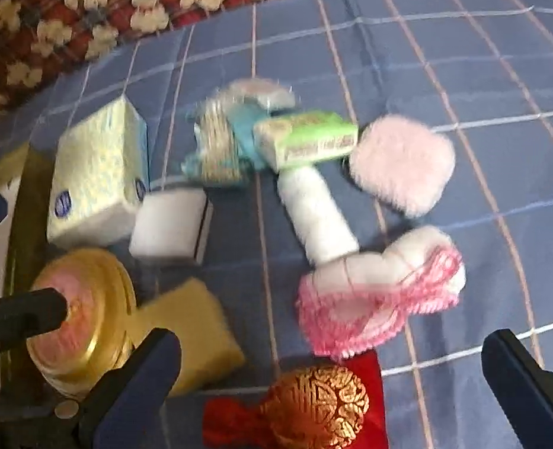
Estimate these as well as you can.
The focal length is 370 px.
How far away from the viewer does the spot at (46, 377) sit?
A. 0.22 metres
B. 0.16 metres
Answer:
A.
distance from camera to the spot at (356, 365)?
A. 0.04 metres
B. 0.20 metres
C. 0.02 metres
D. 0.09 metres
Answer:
B.
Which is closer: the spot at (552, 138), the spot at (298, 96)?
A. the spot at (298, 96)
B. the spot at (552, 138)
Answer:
B.
